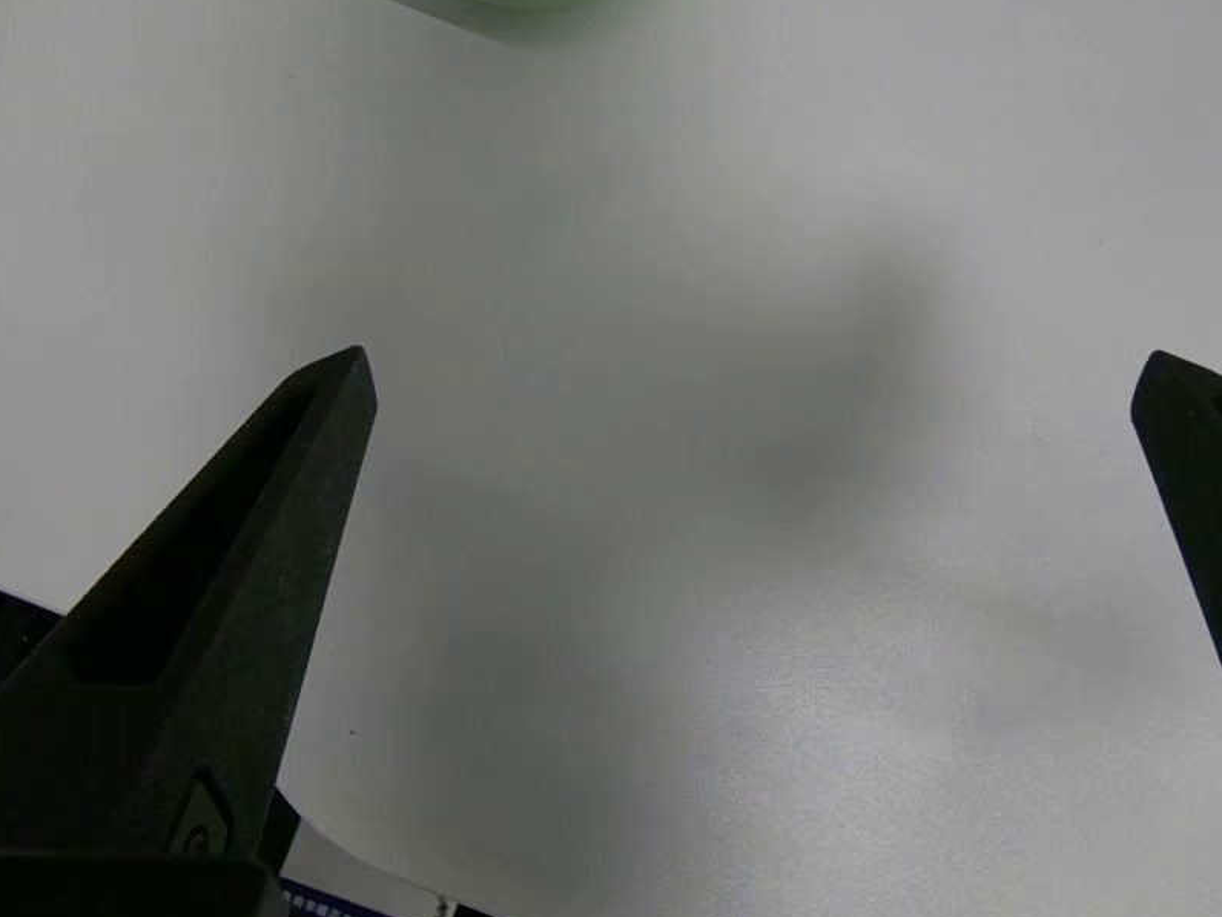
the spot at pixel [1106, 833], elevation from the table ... 0 millimeters
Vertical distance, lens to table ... 201 millimeters
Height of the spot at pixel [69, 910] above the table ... 148 millimeters
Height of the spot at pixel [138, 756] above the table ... 138 millimeters
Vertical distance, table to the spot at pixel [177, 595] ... 121 millimeters
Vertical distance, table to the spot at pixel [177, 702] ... 133 millimeters
